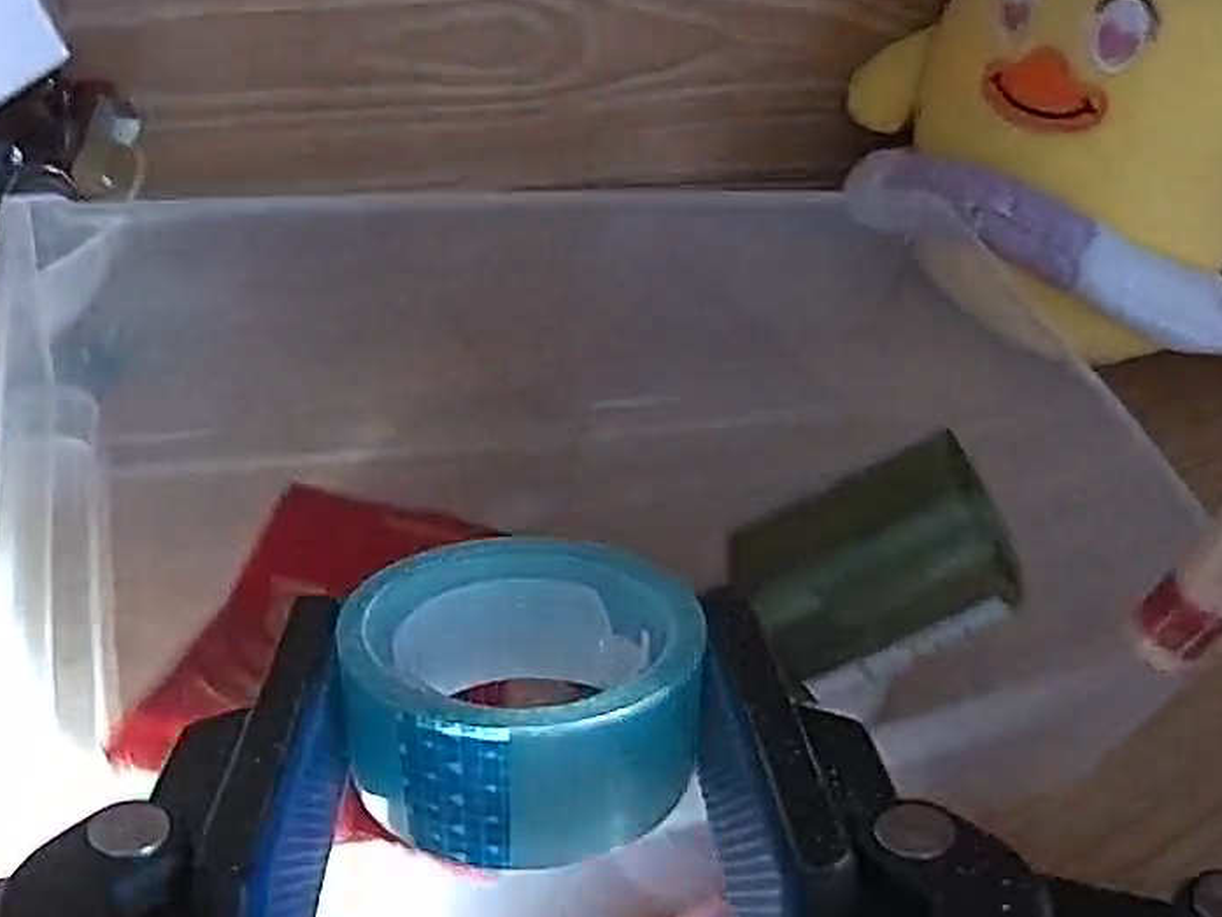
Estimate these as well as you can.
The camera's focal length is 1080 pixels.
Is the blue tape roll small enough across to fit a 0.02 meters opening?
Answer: No.
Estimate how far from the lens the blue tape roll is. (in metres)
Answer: 0.094
